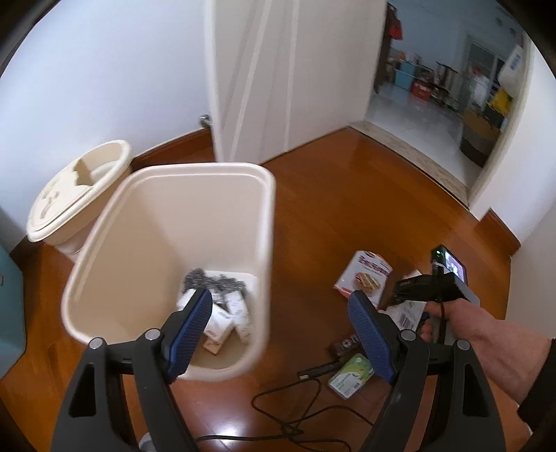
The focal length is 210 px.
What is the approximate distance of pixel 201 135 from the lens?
708mm

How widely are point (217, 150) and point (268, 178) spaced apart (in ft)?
1.29

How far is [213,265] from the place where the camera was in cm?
41.8

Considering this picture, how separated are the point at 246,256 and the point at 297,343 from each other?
18.8cm

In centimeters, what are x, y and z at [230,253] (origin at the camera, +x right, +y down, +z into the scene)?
(-8.5, 3.3, 37.9)

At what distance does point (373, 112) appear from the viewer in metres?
1.27

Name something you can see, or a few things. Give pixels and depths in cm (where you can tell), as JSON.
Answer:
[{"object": "lid", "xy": [73, 195]}, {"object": "green packet", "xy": [351, 376], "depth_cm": 28.9}, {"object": "white door", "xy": [295, 77], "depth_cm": 53.7}, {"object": "cream waste bin", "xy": [104, 250], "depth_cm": 19.3}, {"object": "open doorway", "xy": [434, 104], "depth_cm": 251.6}, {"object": "black cable", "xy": [309, 401]}]

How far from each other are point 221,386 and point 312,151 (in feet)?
2.62

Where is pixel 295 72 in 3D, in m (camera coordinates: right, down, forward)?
(0.057, -0.506, 0.520)

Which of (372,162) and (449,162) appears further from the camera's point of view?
(449,162)

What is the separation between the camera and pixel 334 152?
794 millimetres

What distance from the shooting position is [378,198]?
627 millimetres

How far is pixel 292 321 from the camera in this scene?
1.274ft

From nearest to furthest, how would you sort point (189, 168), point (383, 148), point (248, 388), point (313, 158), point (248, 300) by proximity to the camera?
point (189, 168) < point (248, 388) < point (248, 300) < point (313, 158) < point (383, 148)

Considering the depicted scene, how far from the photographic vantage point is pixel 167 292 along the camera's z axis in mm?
355

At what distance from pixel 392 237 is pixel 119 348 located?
0.60 meters

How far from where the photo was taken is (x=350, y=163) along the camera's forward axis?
0.75 metres

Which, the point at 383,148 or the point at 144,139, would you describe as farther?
the point at 383,148
